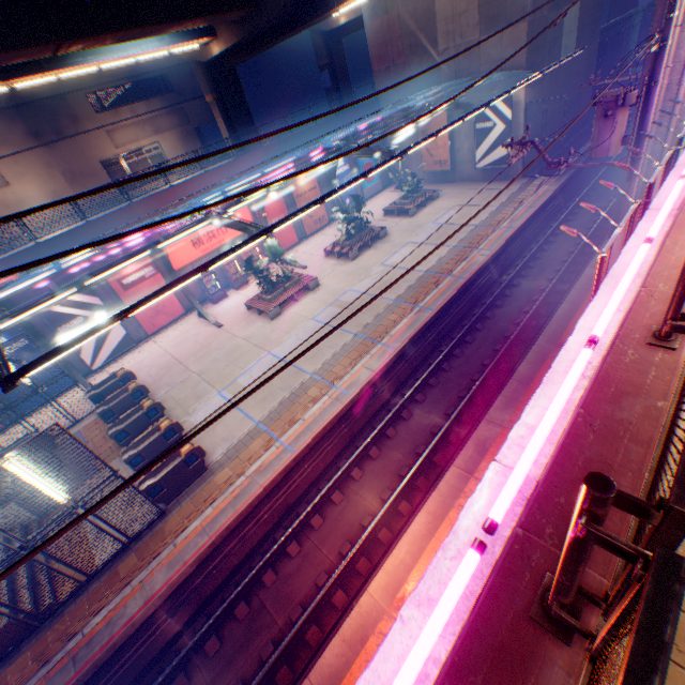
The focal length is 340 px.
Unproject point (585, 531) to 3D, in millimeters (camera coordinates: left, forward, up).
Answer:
(-813, 1144, -631)

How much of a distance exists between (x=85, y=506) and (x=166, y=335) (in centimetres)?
1362

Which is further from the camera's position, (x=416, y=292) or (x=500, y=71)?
(x=500, y=71)

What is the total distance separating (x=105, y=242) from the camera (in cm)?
262

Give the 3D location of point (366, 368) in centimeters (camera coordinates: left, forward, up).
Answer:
(-101, 1432, -110)

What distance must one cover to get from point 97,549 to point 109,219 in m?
16.1

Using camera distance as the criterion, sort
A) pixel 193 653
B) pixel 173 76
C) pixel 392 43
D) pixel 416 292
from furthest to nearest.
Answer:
pixel 173 76
pixel 392 43
pixel 416 292
pixel 193 653

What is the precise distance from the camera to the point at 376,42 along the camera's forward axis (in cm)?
2697

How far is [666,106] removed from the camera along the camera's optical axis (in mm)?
12430

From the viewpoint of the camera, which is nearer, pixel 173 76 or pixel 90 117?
pixel 90 117

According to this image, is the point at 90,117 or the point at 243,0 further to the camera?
the point at 90,117

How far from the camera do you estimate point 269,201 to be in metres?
24.8

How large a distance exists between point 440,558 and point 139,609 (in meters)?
10.6

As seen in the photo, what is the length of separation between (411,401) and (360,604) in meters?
7.34

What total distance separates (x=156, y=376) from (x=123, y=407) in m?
2.88

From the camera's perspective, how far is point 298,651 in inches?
342

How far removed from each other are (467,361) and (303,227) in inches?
723

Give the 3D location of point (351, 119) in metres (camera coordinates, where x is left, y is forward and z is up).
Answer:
(-0.75, 28.14, 18.34)

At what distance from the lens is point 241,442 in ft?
42.6

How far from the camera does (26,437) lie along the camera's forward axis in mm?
15039

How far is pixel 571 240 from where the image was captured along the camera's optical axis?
20.0 meters

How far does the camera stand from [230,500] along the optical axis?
11188 millimetres

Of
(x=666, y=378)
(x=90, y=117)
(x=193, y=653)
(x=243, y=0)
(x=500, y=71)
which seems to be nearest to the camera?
(x=666, y=378)
